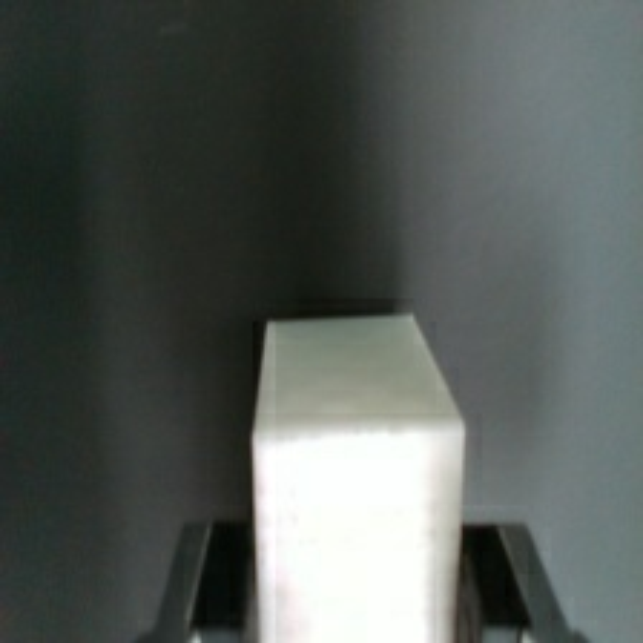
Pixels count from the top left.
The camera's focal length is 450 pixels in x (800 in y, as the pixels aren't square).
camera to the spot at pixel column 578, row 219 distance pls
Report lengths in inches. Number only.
5.4

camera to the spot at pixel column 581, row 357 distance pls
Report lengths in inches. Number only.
5.7

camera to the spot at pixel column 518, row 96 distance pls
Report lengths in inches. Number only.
5.1

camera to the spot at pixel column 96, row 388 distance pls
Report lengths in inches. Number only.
5.2

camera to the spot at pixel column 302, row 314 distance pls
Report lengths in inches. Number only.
5.3

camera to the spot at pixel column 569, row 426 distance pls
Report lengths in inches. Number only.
5.8

